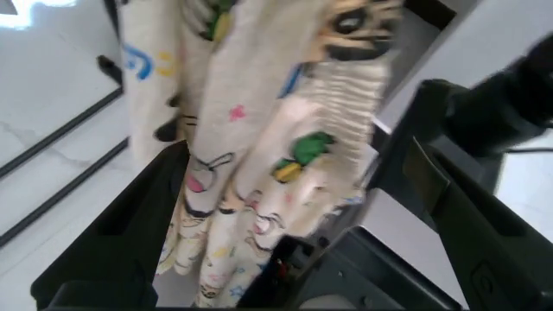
1. Along the viewing direction, how far away is the spot at [61, 22]? [meters]
It's 0.906 m away.
2. What's the distance between the spot at [403, 215] and the spot at [35, 66]? [meters]
I'd say 1.058 m.
3. Next, the distance between the spot at [61, 22] and the spot at [110, 96]. [meters]
My estimate is 0.341 m.
4. distance from camera to the spot at [515, 23]? [meters]
It's 0.537 m away.
